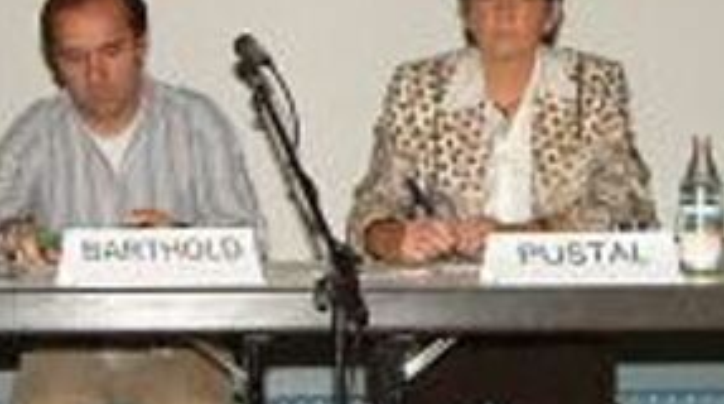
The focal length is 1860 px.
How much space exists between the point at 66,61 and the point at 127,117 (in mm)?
210

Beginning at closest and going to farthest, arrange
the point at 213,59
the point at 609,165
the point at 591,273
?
the point at 591,273 < the point at 609,165 < the point at 213,59

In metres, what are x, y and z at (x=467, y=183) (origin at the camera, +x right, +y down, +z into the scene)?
(0.21, -0.04, 3.60)

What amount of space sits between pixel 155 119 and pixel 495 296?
124cm

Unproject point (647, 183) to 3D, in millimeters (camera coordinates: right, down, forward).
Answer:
(557, -37, 3608)

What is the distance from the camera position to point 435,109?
3.61 metres

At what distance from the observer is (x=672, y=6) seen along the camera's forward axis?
4355 millimetres

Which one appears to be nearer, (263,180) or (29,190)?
(29,190)

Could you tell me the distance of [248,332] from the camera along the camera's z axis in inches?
106

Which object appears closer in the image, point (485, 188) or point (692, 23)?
point (485, 188)

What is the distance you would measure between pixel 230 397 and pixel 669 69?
144 cm

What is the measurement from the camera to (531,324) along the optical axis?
8.73 ft

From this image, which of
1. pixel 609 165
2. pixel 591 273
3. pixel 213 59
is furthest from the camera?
pixel 213 59

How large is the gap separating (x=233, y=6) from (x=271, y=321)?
181 cm

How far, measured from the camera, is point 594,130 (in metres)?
3.60

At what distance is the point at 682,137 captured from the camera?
14.3 feet

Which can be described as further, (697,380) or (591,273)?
(697,380)

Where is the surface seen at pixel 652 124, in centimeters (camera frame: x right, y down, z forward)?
(69, -18, 437)

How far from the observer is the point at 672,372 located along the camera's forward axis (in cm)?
445

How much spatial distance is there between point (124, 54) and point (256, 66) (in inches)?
39.3

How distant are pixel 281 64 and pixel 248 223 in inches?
32.3

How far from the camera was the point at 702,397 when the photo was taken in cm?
444

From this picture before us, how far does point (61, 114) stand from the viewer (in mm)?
3727
